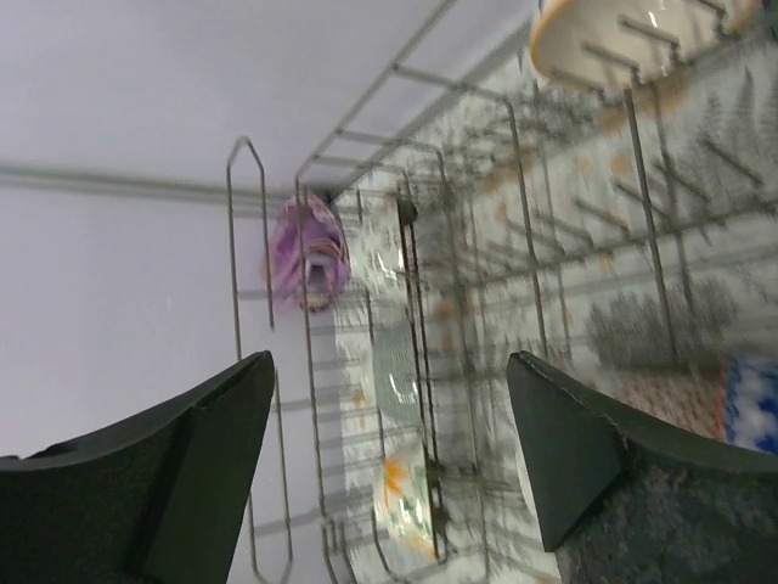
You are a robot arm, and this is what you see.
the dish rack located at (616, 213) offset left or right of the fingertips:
Right 0.179m.
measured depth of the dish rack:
0.379m.
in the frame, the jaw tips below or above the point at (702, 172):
Below.
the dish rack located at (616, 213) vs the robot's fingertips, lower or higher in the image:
Higher.
